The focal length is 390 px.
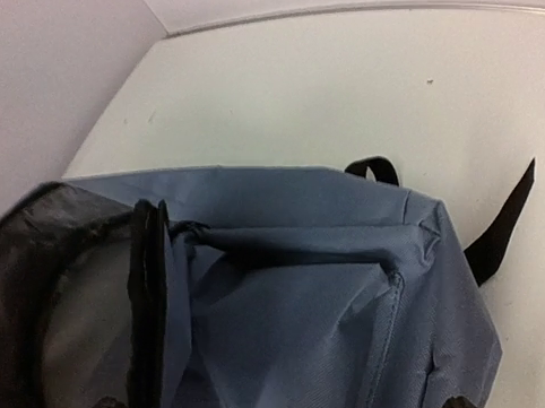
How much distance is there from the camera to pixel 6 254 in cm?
29.6

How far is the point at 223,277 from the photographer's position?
24.8 cm

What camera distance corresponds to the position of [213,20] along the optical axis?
2.059 ft

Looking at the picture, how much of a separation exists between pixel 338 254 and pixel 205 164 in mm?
245

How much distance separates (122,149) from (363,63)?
33.3cm

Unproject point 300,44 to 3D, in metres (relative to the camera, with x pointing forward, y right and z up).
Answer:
(0.457, 0.033, 0.198)

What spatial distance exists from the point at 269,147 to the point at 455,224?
0.194m

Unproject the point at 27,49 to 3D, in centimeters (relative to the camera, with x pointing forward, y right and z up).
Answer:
(49.9, -38.5, 24.7)

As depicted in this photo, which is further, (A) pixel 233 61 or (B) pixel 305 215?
(A) pixel 233 61

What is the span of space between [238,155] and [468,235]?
23.6 cm

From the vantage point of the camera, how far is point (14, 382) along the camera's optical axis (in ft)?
0.853

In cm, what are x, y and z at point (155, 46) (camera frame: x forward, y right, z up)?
(65.9, -21.6, 29.0)

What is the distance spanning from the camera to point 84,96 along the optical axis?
60.0 centimetres

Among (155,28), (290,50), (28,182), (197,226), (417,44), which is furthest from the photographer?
(155,28)

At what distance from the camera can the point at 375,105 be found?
1.149 ft

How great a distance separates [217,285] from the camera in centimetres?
24.5

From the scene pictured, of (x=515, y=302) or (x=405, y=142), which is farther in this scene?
(x=405, y=142)

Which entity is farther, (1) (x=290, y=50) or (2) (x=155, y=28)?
(2) (x=155, y=28)

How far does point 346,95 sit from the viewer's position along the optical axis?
0.374 m

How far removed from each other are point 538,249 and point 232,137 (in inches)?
12.32

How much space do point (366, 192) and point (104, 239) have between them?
24.2 centimetres

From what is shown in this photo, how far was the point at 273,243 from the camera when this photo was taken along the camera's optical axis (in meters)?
0.234

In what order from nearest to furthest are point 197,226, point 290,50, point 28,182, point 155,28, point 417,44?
point 197,226, point 417,44, point 290,50, point 28,182, point 155,28
